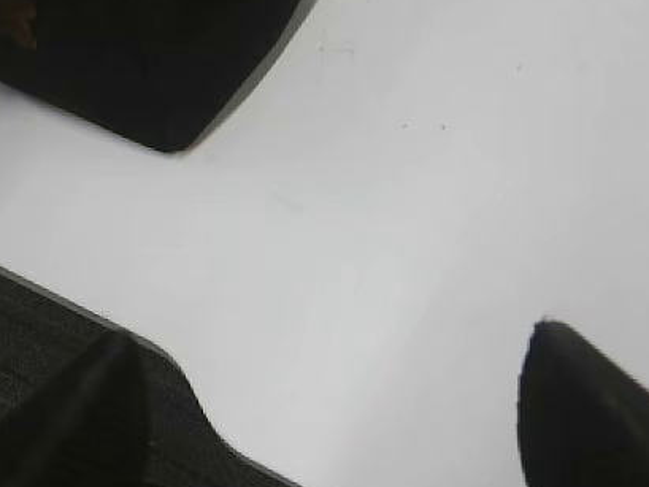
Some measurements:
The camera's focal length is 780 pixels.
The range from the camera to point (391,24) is 0.422 m.
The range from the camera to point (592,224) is 0.366 m.
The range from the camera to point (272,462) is 0.322 m.
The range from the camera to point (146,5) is 0.331 m.
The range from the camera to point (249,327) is 0.348 m.
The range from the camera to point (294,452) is 0.324 m.
